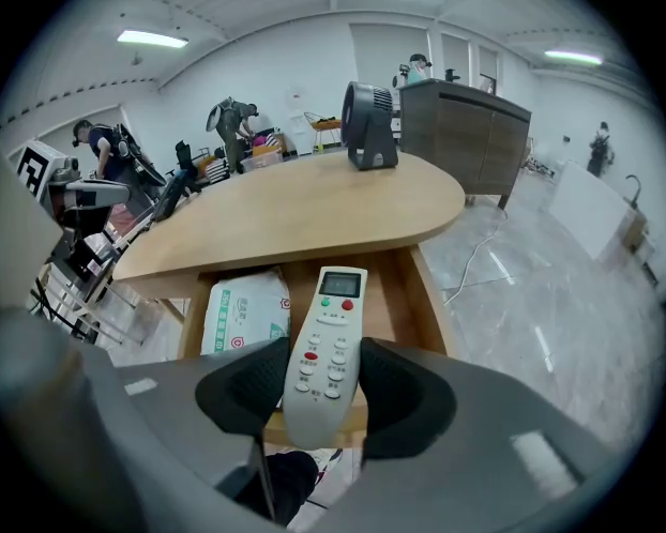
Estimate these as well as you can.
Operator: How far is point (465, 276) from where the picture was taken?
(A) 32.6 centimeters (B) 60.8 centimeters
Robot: B
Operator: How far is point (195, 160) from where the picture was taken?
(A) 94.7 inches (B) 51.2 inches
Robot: A
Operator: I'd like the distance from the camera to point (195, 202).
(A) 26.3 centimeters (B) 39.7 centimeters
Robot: B
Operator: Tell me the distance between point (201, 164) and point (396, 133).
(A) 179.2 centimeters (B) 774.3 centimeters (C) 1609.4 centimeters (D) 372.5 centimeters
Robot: D
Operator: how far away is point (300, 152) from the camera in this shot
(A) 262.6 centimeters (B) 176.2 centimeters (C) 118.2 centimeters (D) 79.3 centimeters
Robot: A
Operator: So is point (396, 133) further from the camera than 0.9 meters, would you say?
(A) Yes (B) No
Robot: A
